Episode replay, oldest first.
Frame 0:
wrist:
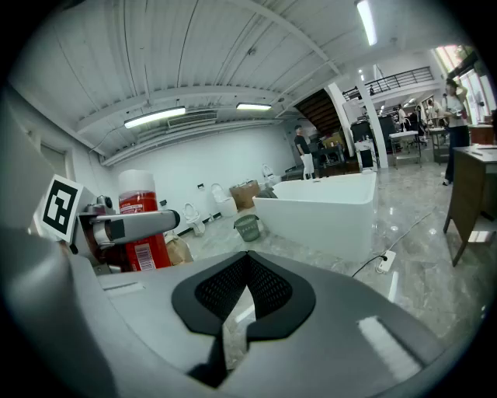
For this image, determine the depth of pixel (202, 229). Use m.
2.58 m
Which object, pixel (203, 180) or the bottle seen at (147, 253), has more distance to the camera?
pixel (203, 180)
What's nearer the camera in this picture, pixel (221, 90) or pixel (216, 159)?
pixel (221, 90)
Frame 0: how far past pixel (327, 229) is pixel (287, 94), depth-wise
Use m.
2.04 m
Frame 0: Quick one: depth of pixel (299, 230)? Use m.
1.14 m
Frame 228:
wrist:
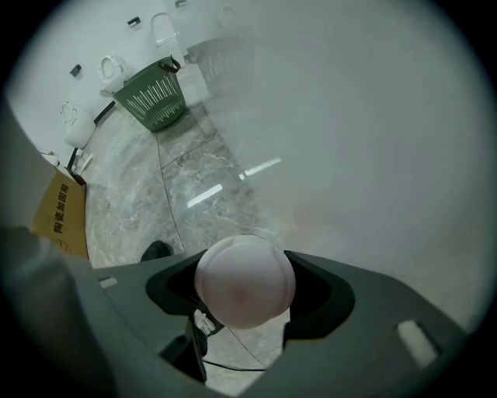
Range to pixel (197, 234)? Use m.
0.34 m
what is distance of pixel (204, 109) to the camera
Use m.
0.52 m
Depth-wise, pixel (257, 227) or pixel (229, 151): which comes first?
pixel (257, 227)
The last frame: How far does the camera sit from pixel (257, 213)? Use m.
0.35 m
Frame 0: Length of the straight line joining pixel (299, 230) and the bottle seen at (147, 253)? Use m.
1.25 m
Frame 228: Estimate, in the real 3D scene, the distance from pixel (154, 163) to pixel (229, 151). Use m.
0.35 m
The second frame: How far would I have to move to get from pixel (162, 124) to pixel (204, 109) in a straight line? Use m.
0.24 m
